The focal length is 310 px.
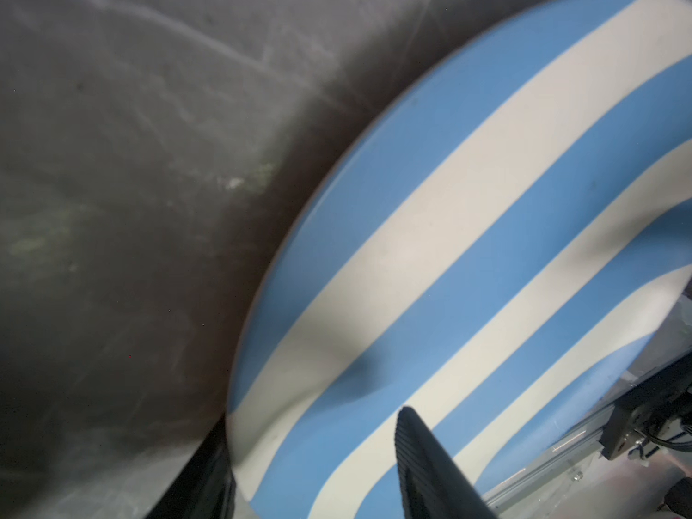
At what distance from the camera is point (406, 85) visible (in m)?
0.069

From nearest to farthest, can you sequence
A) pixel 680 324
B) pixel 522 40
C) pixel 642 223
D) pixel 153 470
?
pixel 522 40
pixel 153 470
pixel 642 223
pixel 680 324

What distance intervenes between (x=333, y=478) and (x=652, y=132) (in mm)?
147

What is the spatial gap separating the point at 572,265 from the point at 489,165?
6.8cm

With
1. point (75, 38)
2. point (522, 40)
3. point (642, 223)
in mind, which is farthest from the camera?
point (642, 223)

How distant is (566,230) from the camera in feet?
0.349

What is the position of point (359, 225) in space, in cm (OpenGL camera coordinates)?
(0.3, 0.8, -7.3)

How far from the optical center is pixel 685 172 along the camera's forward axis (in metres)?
0.118

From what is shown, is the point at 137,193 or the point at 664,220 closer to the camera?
the point at 137,193

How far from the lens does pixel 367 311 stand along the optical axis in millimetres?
87

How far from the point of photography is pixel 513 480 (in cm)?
22.5

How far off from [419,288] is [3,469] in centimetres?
11.3

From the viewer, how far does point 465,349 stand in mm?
115

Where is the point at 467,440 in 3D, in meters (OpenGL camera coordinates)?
(0.055, -0.078, -0.151)

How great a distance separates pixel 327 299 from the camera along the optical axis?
79 mm

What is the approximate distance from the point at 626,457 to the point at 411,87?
41.7cm

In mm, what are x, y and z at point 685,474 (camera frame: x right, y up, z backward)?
(513, -306, -526)

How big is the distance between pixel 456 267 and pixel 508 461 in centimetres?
15.3

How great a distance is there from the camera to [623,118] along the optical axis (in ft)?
0.294

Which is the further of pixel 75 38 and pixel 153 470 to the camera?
pixel 153 470

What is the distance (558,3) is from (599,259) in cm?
9.4

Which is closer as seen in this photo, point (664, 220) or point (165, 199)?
point (165, 199)

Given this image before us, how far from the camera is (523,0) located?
7.0 centimetres
